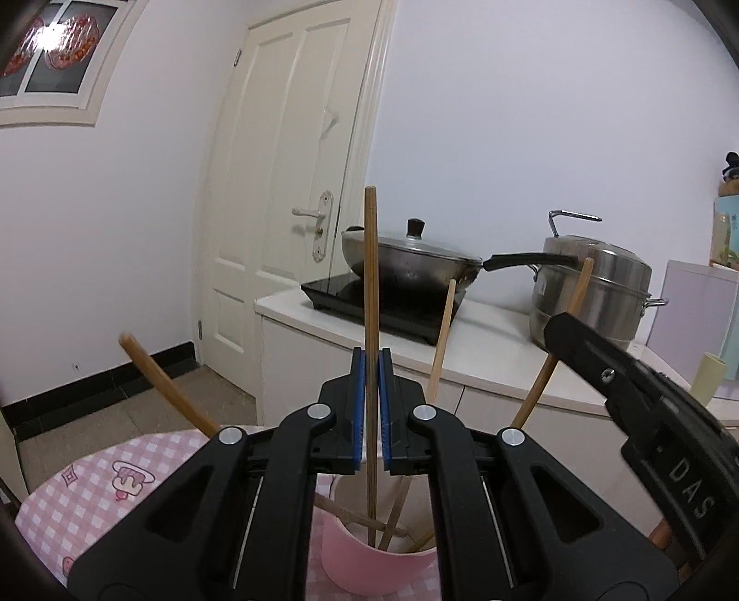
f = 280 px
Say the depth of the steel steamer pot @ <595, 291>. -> 40.1cm
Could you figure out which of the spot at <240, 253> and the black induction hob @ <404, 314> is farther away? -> the spot at <240, 253>
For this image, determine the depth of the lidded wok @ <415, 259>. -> 50.4cm
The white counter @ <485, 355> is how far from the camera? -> 44.7cm
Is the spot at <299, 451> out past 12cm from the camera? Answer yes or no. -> no
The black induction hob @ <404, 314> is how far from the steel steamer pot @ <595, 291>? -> 35.9cm
